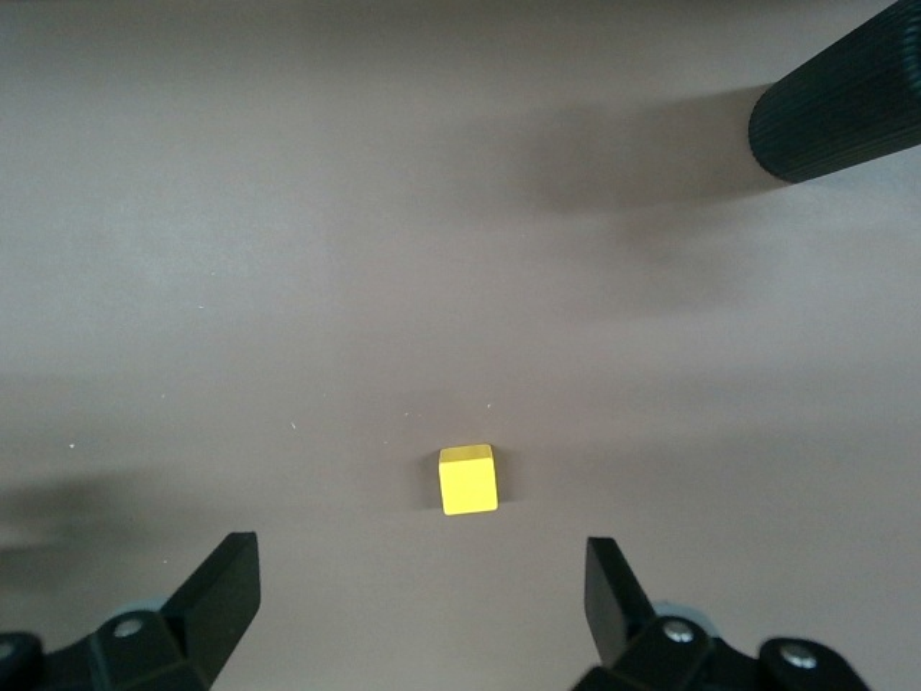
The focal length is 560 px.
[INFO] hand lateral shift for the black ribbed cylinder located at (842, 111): 28.2cm to the right
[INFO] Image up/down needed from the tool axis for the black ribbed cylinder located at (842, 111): up
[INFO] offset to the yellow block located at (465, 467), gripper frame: 1.5cm to the right, 8.6cm down, 32.8cm forward
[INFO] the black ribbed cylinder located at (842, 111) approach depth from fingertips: 25.0cm
